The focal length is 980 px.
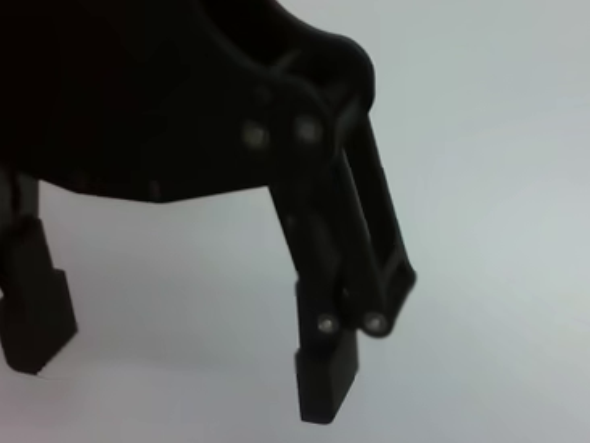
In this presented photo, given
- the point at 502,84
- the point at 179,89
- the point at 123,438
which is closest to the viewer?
the point at 179,89

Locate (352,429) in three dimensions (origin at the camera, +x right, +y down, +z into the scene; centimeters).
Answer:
(1.6, 5.8, 27.3)

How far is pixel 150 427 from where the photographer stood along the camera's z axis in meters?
0.270

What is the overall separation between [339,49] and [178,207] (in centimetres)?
13.6

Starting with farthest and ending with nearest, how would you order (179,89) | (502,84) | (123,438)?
(502,84), (123,438), (179,89)

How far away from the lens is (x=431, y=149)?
32.0 cm

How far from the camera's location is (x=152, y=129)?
175 millimetres

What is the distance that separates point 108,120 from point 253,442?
0.407 feet

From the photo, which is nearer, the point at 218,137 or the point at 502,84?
the point at 218,137

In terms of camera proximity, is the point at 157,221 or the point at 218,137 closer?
the point at 218,137

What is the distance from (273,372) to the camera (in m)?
0.280

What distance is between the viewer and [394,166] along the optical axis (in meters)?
0.315

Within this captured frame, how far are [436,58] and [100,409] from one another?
16.2 centimetres

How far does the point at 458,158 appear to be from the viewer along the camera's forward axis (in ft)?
1.045

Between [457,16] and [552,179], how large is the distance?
0.233 ft

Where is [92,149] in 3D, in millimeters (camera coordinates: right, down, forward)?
(-37, -13, 182)

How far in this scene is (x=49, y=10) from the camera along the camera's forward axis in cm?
16.5

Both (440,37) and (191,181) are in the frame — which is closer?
(191,181)

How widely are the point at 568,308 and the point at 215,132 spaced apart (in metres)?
0.162

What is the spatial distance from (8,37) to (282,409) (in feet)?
0.461

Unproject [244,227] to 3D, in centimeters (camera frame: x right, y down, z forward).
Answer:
(-1.6, 0.2, 30.2)

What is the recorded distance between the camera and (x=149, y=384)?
27.6cm

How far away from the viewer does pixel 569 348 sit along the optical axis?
0.947ft
